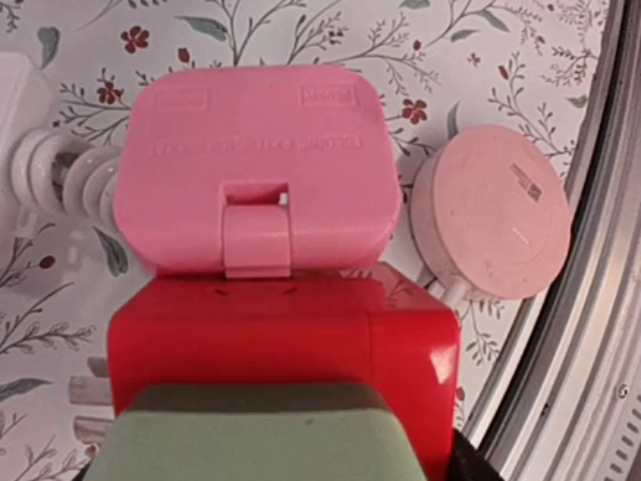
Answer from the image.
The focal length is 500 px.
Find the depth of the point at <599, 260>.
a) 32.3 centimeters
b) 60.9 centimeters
a)
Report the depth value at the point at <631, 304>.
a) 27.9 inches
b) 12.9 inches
b)
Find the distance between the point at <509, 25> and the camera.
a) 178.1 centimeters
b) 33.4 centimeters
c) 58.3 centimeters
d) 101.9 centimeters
b)
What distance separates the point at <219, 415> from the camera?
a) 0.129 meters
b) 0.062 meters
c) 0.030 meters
b)
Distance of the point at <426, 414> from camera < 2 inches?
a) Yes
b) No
b)
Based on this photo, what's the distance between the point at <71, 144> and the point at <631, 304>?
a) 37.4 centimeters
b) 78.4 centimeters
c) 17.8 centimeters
a)
